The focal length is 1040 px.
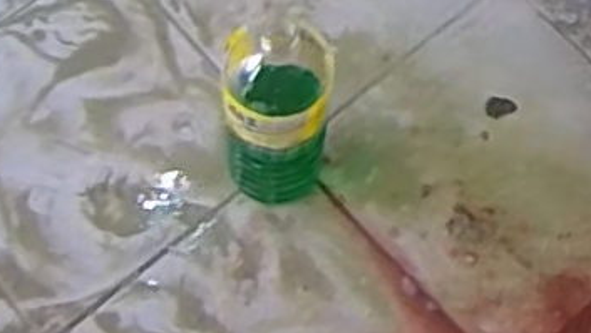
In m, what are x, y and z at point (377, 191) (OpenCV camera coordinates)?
(0.081, 0.025, 1.033)

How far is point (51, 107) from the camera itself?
1066 millimetres

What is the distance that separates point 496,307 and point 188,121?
14.14 inches

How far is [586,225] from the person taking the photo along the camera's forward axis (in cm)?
102.3

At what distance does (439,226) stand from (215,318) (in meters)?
0.236

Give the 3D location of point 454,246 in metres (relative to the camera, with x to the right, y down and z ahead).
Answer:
(0.155, 0.078, 1.021)

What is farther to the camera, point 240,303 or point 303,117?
point 240,303

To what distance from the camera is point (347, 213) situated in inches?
40.35

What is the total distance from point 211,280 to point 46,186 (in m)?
0.194

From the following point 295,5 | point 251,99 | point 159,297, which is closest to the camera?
point 251,99

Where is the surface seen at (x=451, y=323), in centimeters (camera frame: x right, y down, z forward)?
(14.8, 14.9, 99.8)

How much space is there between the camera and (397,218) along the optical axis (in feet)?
3.366

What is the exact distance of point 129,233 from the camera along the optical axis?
102.4 centimetres

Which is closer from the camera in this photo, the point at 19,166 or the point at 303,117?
the point at 303,117

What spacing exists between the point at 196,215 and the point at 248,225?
5.2cm

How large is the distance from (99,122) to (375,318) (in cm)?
34.3

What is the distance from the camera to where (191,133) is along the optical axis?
106.9 centimetres

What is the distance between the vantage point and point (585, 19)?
110.7 centimetres

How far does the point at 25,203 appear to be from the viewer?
1.033 metres

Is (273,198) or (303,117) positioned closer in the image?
(303,117)

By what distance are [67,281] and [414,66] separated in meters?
0.414

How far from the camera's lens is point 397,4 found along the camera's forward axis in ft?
3.643

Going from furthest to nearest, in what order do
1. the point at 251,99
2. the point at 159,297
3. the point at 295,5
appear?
1. the point at 295,5
2. the point at 159,297
3. the point at 251,99
